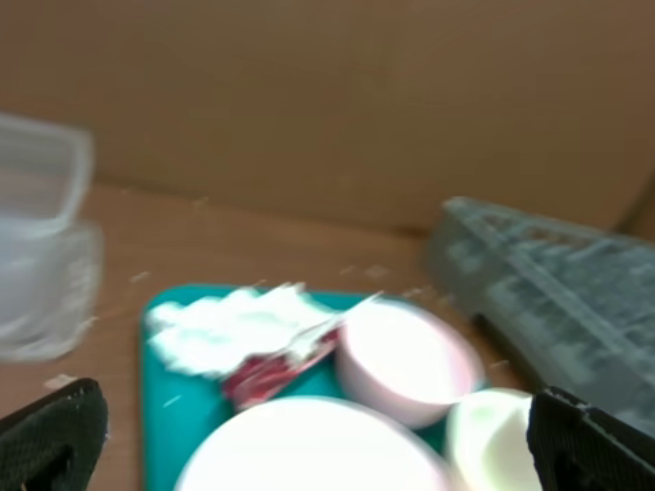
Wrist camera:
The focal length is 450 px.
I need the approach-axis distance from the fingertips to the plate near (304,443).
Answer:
0.138 m.
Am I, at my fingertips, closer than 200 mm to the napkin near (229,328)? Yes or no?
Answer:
No.
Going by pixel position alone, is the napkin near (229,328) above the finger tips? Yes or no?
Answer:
Yes.
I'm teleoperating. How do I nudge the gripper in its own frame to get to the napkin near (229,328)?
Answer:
Left by 0.070 m / down by 0.137 m / forward by 0.213 m.
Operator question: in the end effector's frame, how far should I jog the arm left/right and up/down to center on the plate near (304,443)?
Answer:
Left by 0.009 m / down by 0.178 m.
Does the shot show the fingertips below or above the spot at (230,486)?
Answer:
Above.
